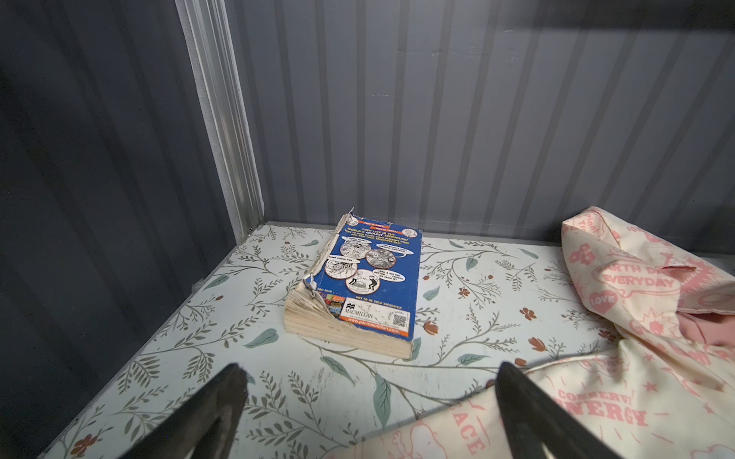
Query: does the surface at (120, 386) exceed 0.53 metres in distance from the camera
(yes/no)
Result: No.
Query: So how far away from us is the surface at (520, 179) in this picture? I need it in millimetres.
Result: 416 millimetres.
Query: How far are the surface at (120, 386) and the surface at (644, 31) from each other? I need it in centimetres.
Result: 66.3 centimetres.
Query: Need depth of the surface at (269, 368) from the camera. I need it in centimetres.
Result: 23.7 centimetres.
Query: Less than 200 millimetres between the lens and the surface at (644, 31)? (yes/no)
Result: No.
